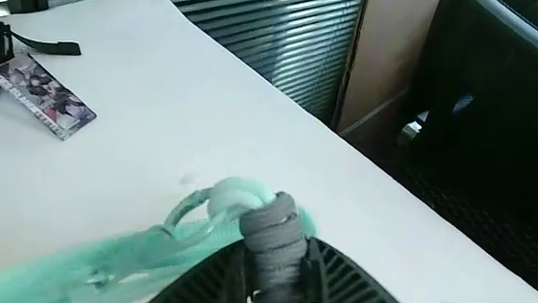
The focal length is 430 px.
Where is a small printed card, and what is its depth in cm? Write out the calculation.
Position in the image: (21, 76)
Edge pixels: (6, 62), (80, 128)
Span in pixels = sqrt((80 - 6)^2 + (128 - 62)^2) = 99 px
Actual span: about 10.8 cm
Depth = focal length * actual span / span in pixels = 430 * 10.8 / 99 = 46.9 cm
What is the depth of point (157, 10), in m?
0.674
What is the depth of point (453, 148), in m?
0.741
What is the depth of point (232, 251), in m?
0.124
